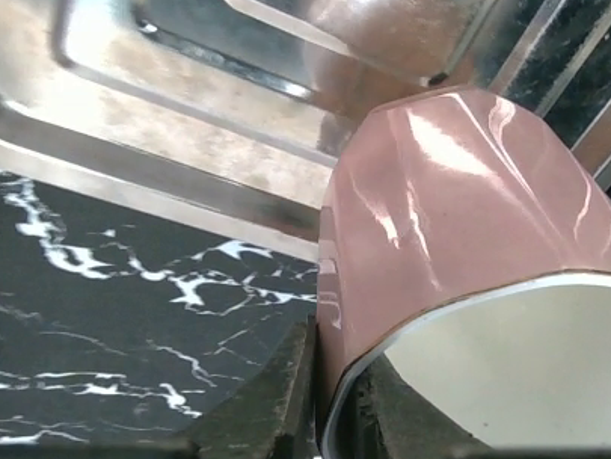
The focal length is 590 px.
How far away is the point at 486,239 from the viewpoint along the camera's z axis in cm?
11.0

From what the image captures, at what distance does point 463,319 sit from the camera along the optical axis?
16.8cm

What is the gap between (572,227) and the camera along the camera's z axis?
0.360 feet

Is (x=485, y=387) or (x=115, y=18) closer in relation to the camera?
(x=485, y=387)

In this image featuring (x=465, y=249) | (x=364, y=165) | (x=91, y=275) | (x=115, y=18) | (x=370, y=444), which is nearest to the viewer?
(x=370, y=444)

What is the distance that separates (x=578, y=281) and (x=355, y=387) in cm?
4.3

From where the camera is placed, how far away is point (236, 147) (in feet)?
0.766

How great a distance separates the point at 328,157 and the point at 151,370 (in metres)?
0.157

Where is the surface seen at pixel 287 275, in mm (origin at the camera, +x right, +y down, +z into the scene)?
(-8, 22, 277)

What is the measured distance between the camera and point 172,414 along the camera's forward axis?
33.8 centimetres

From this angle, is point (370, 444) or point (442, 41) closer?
point (370, 444)

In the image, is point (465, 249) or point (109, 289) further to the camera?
point (109, 289)

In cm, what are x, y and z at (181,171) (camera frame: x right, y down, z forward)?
(-4.8, -2.2, 23.7)

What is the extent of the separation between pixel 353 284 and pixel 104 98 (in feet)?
0.458

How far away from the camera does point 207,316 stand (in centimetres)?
29.1

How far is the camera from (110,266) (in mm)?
269

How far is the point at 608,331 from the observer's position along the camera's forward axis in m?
0.140

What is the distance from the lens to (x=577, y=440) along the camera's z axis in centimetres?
14.1

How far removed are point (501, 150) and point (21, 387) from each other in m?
0.285

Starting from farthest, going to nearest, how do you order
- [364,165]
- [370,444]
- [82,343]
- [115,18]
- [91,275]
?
1. [82,343]
2. [91,275]
3. [115,18]
4. [364,165]
5. [370,444]

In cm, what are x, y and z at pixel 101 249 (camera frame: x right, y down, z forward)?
(-8.8, 0.9, 26.3)

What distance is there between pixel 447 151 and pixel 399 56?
0.086m

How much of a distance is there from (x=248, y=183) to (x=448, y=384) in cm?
12.0
